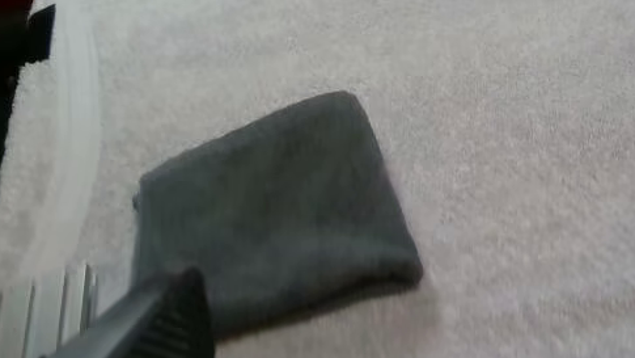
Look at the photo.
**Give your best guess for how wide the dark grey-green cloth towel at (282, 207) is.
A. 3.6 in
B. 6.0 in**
B. 6.0 in

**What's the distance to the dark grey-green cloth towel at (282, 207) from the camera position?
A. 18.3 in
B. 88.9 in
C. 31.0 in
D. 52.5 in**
A. 18.3 in

